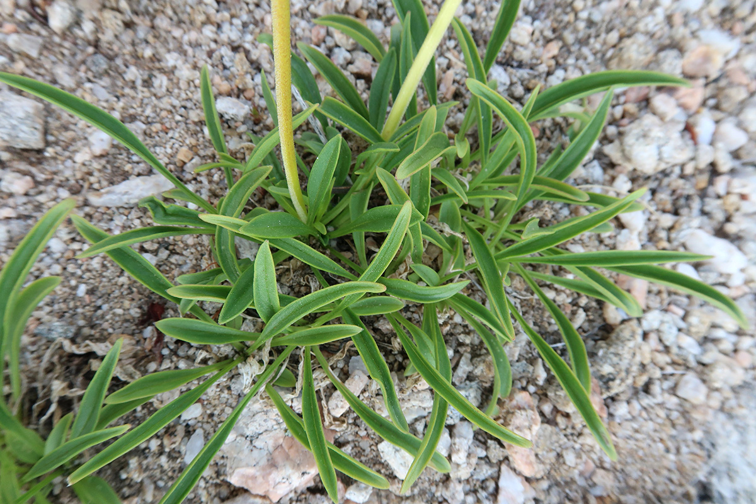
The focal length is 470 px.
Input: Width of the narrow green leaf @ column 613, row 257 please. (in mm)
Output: Roughly 5 mm
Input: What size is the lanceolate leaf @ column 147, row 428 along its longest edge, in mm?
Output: Roughly 57 mm
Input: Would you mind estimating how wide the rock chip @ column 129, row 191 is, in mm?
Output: Roughly 8 mm
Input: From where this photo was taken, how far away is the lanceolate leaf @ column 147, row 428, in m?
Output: Roughly 0.130 m
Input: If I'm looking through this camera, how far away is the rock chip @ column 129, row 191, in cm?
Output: Roughly 15.7 cm
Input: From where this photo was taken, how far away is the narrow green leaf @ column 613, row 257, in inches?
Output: Roughly 5.6 in
